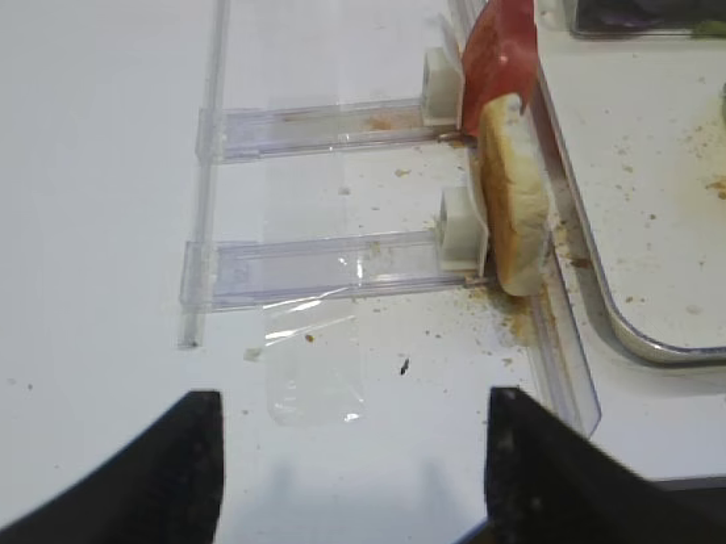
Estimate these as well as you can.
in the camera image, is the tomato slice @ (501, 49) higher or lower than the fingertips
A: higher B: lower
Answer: A
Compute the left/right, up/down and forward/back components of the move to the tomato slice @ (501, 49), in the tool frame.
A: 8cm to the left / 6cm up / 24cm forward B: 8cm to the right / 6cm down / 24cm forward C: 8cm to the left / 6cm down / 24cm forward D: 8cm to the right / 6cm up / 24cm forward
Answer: D
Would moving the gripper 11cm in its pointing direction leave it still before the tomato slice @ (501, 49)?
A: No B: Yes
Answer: B
